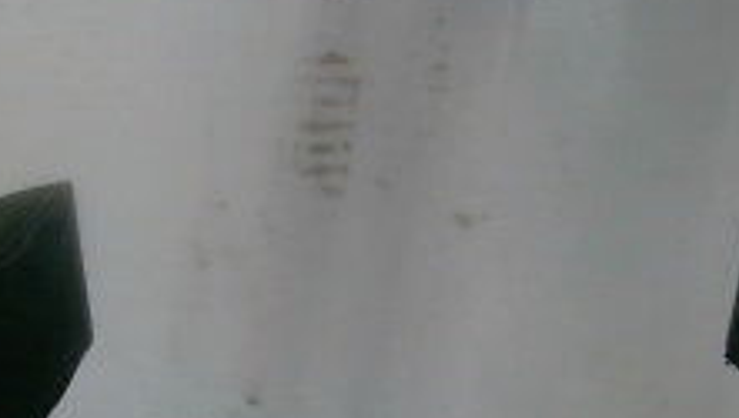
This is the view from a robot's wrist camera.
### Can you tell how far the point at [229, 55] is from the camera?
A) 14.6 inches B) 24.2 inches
A

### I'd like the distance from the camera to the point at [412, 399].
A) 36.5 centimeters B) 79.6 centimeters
A

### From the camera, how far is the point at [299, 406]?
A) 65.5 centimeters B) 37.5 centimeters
B

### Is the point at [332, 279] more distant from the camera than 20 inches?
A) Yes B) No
B

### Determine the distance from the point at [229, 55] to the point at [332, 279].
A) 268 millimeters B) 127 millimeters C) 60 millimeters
B

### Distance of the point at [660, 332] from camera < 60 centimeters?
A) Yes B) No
A

